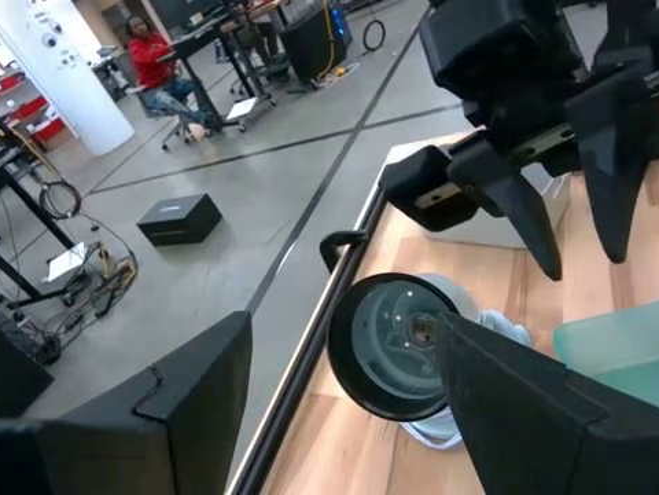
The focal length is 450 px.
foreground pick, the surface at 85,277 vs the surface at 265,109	the surface at 85,277
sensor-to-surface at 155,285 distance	9 feet
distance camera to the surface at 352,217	8 feet
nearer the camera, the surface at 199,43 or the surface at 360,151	the surface at 360,151
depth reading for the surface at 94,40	16 feet
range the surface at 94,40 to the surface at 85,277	11 feet
